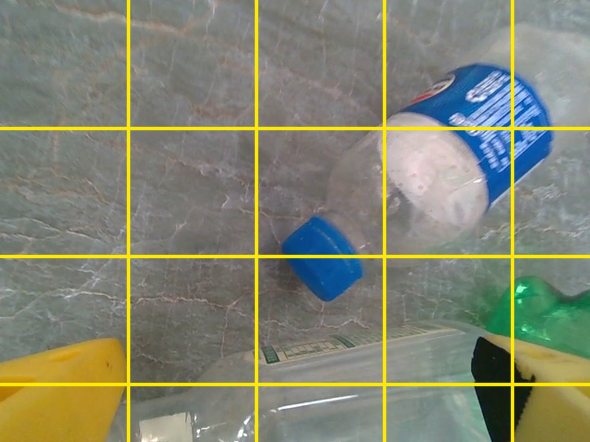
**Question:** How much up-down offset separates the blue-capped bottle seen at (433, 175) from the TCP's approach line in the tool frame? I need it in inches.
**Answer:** Jog 1.2 inches up.

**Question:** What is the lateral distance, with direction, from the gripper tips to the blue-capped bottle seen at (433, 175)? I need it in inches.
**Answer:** 1.9 inches to the right, approximately.

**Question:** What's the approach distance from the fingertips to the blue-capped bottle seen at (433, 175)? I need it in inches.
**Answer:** Close to 2.1 inches.

